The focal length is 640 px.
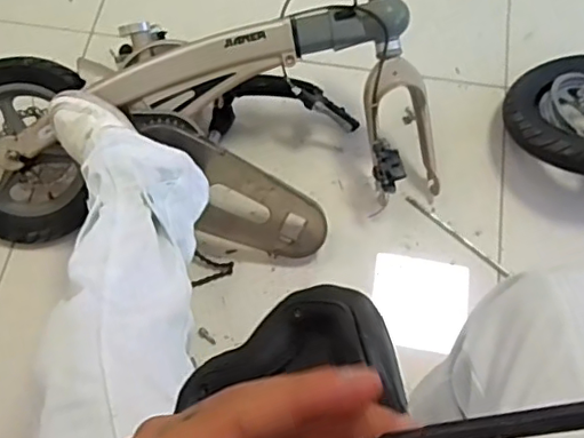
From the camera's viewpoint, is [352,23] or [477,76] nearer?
[352,23]

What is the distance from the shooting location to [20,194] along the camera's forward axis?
41.81 inches

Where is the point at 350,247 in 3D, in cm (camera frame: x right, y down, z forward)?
(9.4, 4.7, 105.2)

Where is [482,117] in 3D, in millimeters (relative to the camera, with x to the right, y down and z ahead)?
(335, -180, 1152)

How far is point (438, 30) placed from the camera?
4.089 ft

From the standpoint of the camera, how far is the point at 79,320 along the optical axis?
20.33 inches

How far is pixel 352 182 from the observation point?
3.608ft

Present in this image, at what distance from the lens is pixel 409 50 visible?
48.43 inches

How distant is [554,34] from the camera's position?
1.24 m

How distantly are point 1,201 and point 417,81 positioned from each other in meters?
0.71

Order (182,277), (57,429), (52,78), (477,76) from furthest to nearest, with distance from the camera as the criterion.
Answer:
(477,76), (52,78), (182,277), (57,429)

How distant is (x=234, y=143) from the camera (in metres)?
1.11

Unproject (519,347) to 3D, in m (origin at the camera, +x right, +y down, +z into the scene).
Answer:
(0.176, 0.100, 0.511)

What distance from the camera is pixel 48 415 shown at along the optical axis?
455mm

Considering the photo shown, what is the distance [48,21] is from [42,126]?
39.4cm

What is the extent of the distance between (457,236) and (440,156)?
0.14m

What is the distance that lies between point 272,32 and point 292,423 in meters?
0.87

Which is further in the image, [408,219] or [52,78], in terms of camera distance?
[408,219]

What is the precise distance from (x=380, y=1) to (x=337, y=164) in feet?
0.91

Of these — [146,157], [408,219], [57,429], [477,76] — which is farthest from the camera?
[477,76]

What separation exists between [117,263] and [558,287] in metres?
0.41

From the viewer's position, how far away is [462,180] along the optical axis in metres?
1.10

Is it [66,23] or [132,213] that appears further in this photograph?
[66,23]
